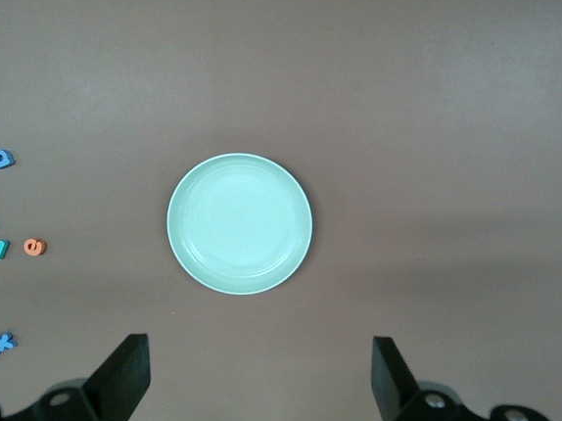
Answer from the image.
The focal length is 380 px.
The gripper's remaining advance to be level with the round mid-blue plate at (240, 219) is 14.7 in.
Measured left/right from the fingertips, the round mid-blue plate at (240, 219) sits 2.2 in to the left.
